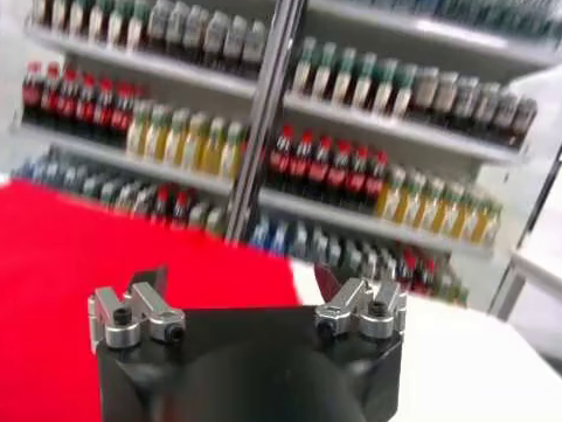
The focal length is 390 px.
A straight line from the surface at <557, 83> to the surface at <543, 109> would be 0.1m long.
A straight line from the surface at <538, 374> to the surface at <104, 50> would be 1.1m long.
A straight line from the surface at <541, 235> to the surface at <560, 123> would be 1.1m long.
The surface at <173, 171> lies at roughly 1.0m from the camera.
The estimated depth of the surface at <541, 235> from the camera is 2.2m.
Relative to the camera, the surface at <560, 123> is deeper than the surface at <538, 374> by 1.0m.
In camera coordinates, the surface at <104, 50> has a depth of 1.0m.
